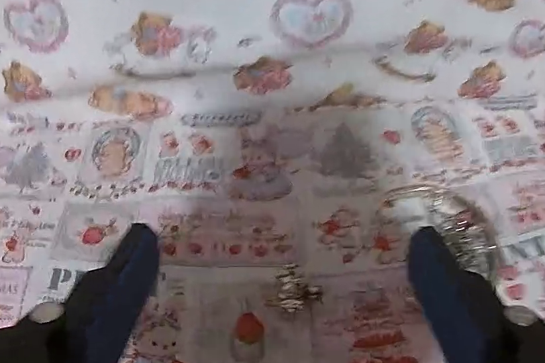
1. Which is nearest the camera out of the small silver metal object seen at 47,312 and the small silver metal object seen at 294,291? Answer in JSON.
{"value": "small silver metal object seen at 47,312"}
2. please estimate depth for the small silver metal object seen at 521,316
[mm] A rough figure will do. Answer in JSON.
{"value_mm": 70}
